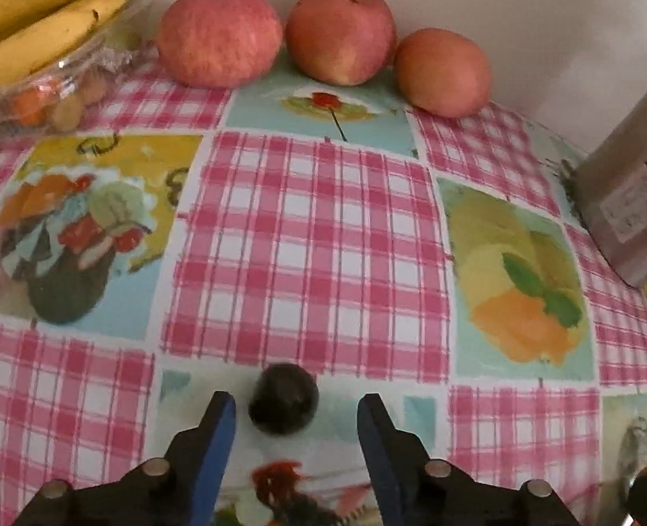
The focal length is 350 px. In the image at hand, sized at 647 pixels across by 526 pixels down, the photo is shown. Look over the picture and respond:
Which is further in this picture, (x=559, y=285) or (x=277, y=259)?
(x=559, y=285)

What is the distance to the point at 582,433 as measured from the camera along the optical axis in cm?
14.5

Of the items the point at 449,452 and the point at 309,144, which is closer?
the point at 449,452

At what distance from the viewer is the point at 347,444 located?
0.122 metres

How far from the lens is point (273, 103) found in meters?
0.204

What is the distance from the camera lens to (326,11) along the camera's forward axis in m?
0.183

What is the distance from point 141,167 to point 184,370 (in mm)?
107

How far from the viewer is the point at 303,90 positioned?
0.219 metres

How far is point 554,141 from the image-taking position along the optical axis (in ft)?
0.935

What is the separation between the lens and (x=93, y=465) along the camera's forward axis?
9.5cm

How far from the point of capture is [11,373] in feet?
0.327

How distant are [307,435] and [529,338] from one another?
126 millimetres

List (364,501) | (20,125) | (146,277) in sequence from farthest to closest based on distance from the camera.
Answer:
(20,125)
(146,277)
(364,501)

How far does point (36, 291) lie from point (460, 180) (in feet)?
0.777

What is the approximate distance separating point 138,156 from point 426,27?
23.5 cm

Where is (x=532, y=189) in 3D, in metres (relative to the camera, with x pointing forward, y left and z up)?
(0.226, -0.156, 0.059)

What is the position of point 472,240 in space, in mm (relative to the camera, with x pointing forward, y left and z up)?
(180, -81, 14)
